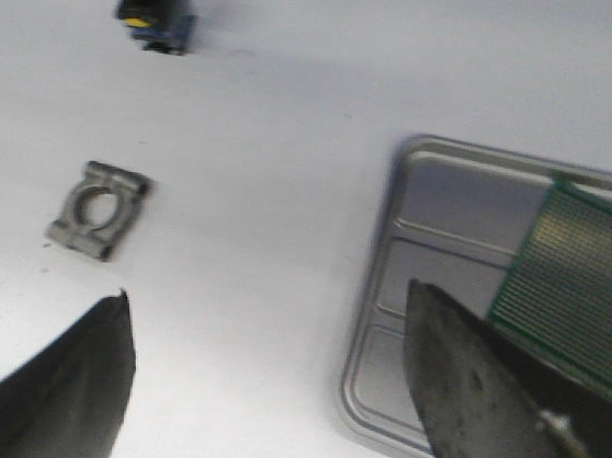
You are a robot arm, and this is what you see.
To center the gripper on the tray located at x=464, y=203, go left or right? -> It's right for the tray located at x=464, y=203.
how far forward along the gripper's pointing direction is the tray located at x=464, y=203 relative to the finger tips
Measure in cm. -> Approximately 15.7 centimetres.
